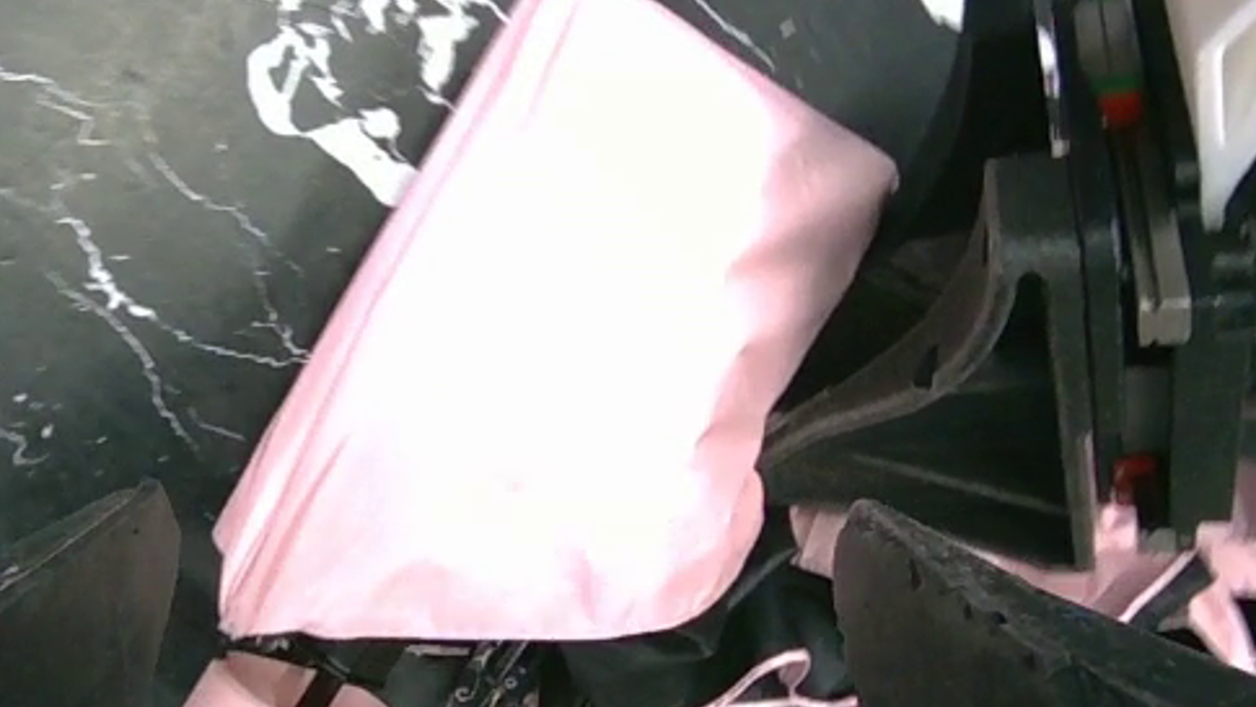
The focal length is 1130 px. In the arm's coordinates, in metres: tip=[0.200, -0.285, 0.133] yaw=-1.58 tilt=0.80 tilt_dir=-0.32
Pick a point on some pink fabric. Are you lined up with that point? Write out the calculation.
Pink fabric: pixel (498, 493)
Spot straight below the gripper: (410, 433)
Error right in the picture: about 0.016 m
Error up in the picture: about -0.011 m
Picture right, in the arm's axes = (cos(yaw), sin(yaw)) = (cos(-1.58), sin(-1.58)) = (-0.009, -1.000)
Picture up, in the arm's axes = (-sin(yaw), cos(yaw)) = (1.000, -0.009)
Move = error right * picture right + error up * picture up = 0.016 * (-0.009, -1.000) + (-0.011) * (1.000, -0.009) = (-0.011, -0.016) m
New position = tip + move = (0.200, -0.285) + (-0.011, -0.016) = (0.189, -0.301) m
Distance to move = sqrt((-0.011)^2 + (-0.016)^2) = 0.019 m
Lined up (within 0.02 m)? 0.019 < 0.02, so yes
